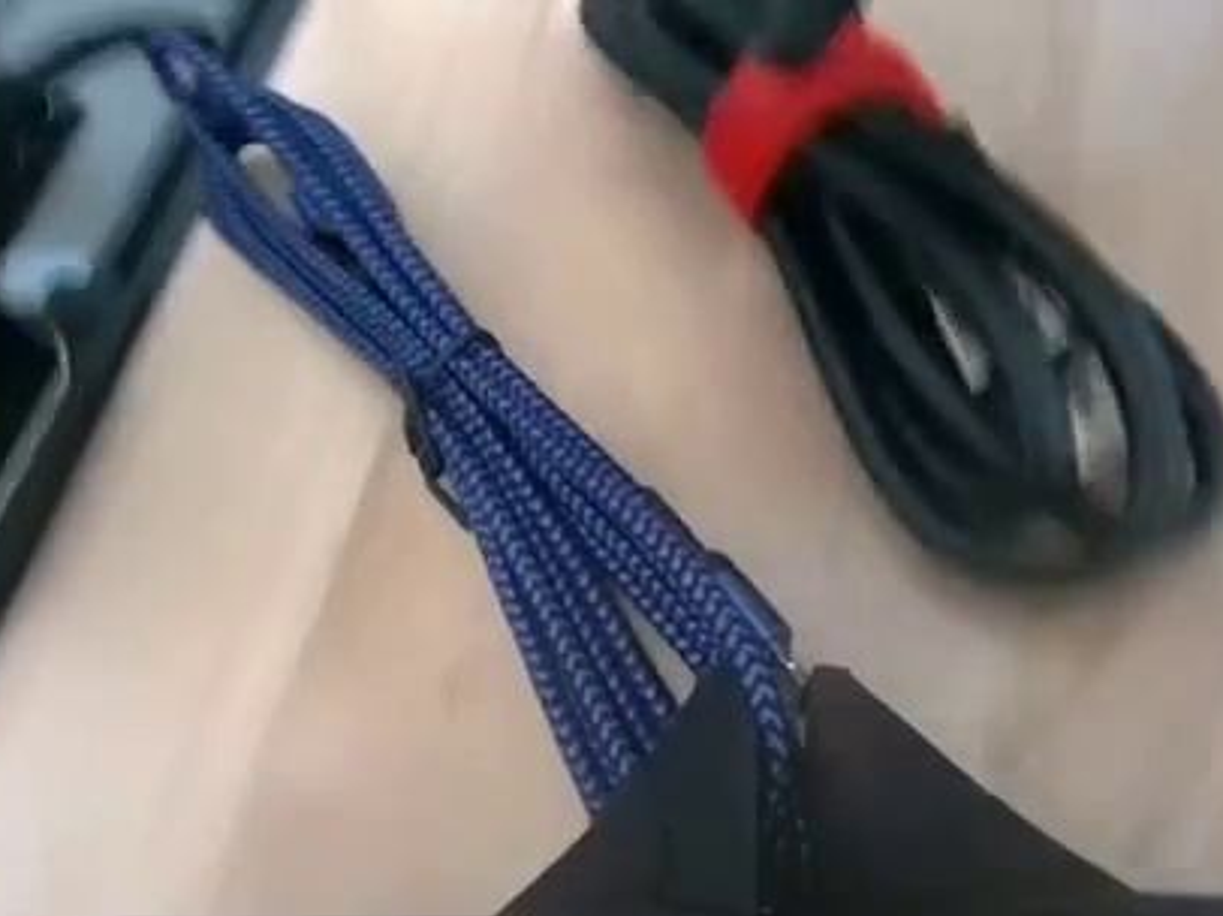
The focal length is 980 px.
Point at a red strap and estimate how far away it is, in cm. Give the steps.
Position in the image: (778, 103)
Edge pixels: (709, 161), (906, 57)
Size in the image = √((906 − 709)² + (161 − 57)²) = 223 px
Physical size ≈ 2.7 cm
Depth = focal length × physical size / size in the image = 980 × 2.7 / 223 = 11.9 cm
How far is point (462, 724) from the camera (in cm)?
12.3
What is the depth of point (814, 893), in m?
0.084
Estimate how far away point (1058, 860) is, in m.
0.066
